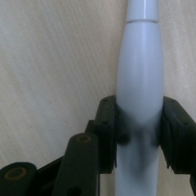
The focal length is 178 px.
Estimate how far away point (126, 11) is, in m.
0.088
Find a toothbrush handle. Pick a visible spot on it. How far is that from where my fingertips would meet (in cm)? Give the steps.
Where the fingertips would meet: pixel (134, 108), depth ≈ 11.2 cm
Toothbrush handle: pixel (141, 68), depth ≈ 7.6 cm
Ahead = object depth − fingertip depth = 7.6 − 11.2 = -3.6 cm
Right of the fingertips ≈ 0.0 cm
Down from the fingertips ≈ -1.9 cm
Straight-line distance = √(ahead² + right² + down²) = √((-3.6)² + 0.0² + (-1.9)²) = 4.1 cm
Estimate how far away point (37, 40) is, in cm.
10.0
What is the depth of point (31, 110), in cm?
11.3
